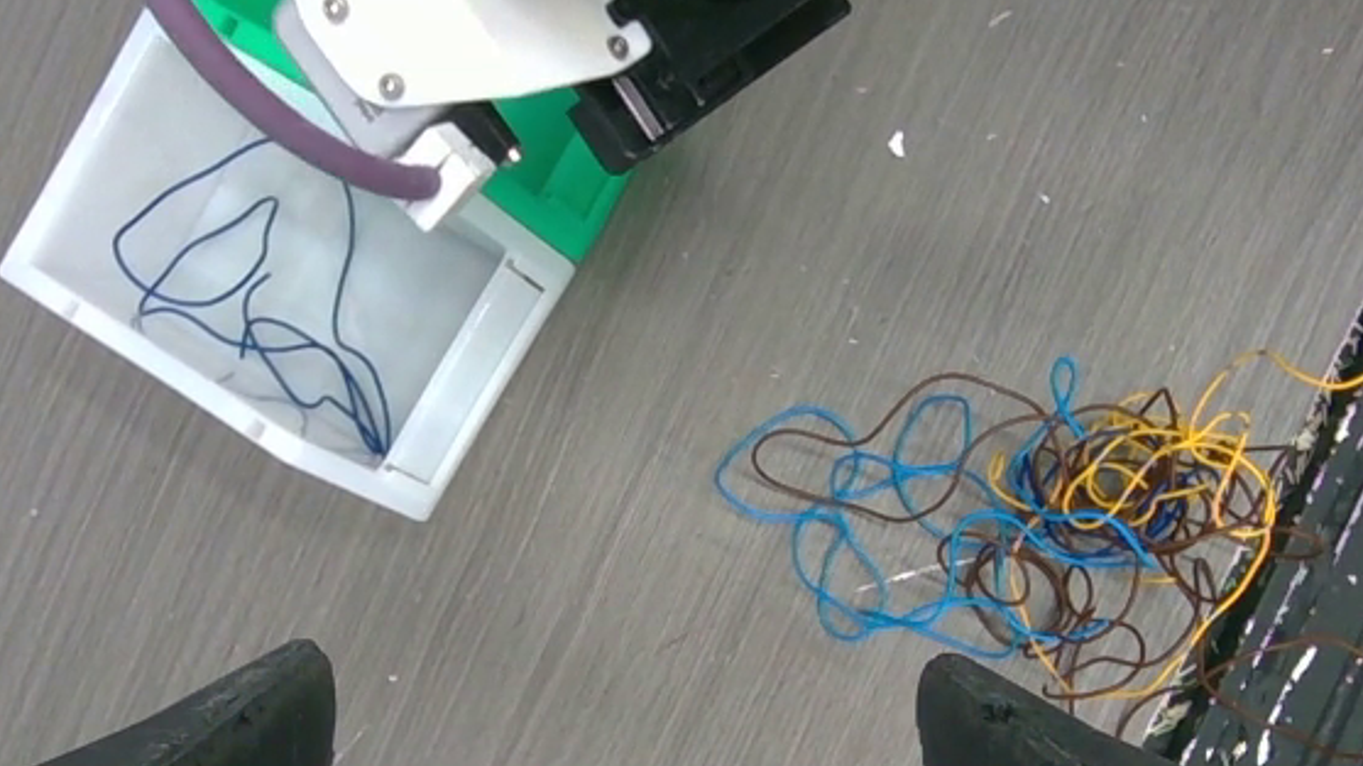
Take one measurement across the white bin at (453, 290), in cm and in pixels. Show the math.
Real size ≈ 18.6 cm
Edges: (67, 150), (496, 395)
Size in pixels = √((496 - 67)² + (395 - 150)²) = 494 px
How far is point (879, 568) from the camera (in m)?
0.431
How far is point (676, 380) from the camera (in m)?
0.444
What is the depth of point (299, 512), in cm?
46.5
